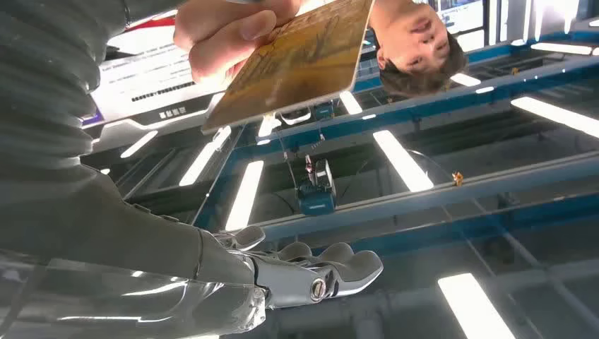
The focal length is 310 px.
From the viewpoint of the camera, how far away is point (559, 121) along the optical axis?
2766 millimetres

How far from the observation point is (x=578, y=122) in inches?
103.16

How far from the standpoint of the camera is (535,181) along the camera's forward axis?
2.290m

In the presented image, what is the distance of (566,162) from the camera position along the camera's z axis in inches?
87.42

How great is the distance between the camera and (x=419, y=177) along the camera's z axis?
2.684 metres

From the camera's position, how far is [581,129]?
251.9 centimetres

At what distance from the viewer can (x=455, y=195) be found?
8.083 feet
